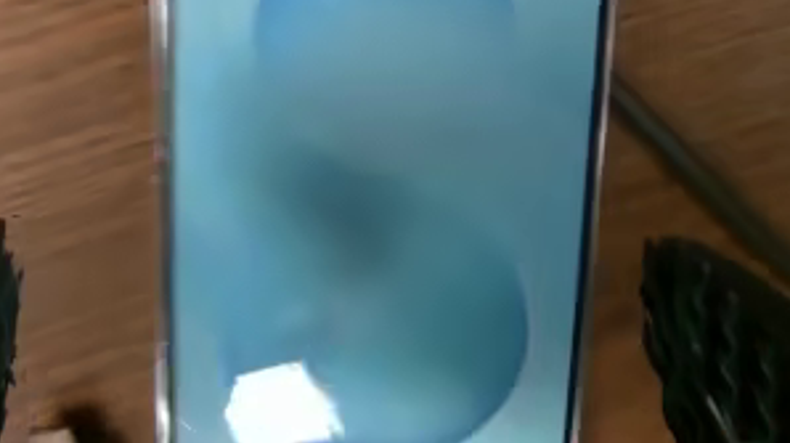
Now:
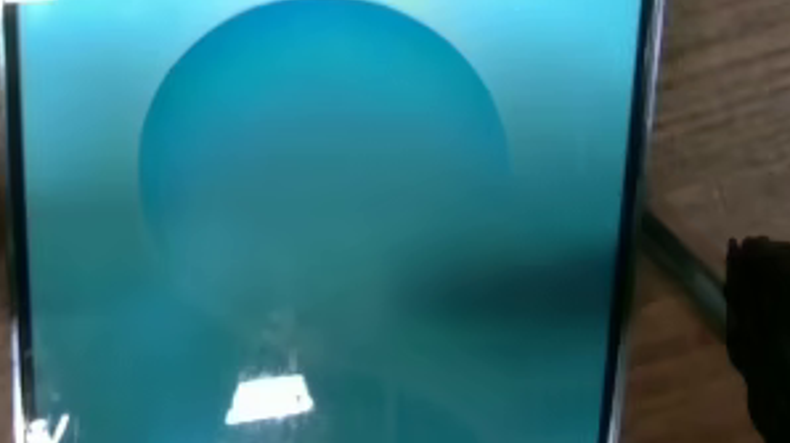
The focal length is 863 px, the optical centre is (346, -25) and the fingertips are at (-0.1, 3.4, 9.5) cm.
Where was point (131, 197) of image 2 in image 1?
[247, 54]
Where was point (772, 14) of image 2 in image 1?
out of view
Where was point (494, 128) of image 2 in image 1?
[506, 3]
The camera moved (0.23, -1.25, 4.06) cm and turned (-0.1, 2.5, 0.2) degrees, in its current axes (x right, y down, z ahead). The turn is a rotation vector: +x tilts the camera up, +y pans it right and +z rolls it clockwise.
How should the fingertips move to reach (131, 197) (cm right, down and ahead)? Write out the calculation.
Same point in image 1: (247, 54)
Lens distortion: small
With the camera's turn undone = (247, 54) rotated by (0.1, -2.5, -0.2) degrees = (209, 53)
Disparity in y = 53 - 197 = -144 px
Pixels from centre = 53 - (-25) = 78 px
Depth = (focal length × move down - pixels from centre × move ahead) / disparity = (863 × (-1.25) - 78 × 4.06) / (-144) = (-1078.75 - 316.68) / (-144) = -1395.43 / (-144) = 9.7 cm
Right of the camera = (x - centre x) × depth / focal length = (131 - 346) × 9.7 / 863 = -2.4 cm
Down from the camera = (y - centre y) × depth / focal length = (197 - (-25)) × 9.7 / 863 = 2.5 cm
From the fingertips = (right, down, depth) - fingertips = (-2.4, 2.5, 9.7) - (-0.1, 3.4, 9.5) = (-2.3, -0.9, 0.2) cm
Between the fingers? maybe
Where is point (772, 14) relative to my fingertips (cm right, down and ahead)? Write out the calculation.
Same point in image 1: out of view, so can't triangulate
Depth by eye ≈ 10.7 cm
Right of the camera = (x - centre x) × depth / focal length = (772 - 346) × 10.7 / 863 = 5.3 cm
Down from the camera = (y - centre y) × depth / focal length = (14 - (-25)) × 10.7 / 863 = 0.5 cm
From the fingertips = (right, down, depth) - fingertips = (5.3, 0.5, 10.7) - (-0.1, 3.4, 9.5) = (5.4, -2.9, 1.2) cm
Between the fingers? no
